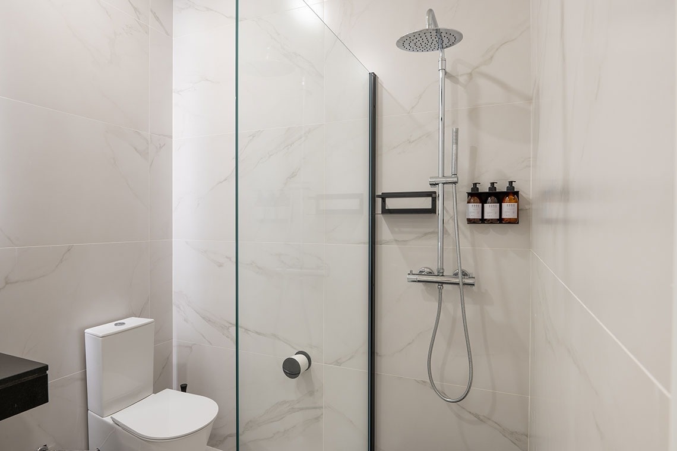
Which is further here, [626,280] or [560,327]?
[560,327]

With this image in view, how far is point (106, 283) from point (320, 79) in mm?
1529

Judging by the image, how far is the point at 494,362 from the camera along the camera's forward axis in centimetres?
153

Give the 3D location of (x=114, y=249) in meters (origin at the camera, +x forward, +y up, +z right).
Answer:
(1.97, -0.13, -1.15)

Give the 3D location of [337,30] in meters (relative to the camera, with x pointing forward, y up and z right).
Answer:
(1.78, 0.91, -0.01)

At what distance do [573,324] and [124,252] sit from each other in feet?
6.94

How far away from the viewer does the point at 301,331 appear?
108 centimetres

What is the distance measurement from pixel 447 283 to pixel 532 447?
584mm

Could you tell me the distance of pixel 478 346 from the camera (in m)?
1.55

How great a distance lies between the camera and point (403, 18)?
165 centimetres

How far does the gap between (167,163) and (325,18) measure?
122cm

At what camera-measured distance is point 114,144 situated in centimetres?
196

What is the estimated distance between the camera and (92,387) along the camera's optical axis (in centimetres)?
179

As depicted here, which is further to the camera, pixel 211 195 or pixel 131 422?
pixel 211 195

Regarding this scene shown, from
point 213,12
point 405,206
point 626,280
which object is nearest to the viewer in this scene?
point 626,280

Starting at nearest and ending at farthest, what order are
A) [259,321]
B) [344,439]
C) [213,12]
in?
[259,321]
[344,439]
[213,12]

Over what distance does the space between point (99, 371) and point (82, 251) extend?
0.57 metres

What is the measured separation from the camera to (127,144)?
6.67ft

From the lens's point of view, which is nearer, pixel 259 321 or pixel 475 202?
pixel 259 321

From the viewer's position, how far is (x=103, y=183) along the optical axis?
1.91m

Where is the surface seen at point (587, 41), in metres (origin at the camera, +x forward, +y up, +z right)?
(0.38, 0.18, 0.25)

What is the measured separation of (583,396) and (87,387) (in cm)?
215

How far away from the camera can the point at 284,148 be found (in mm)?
1009
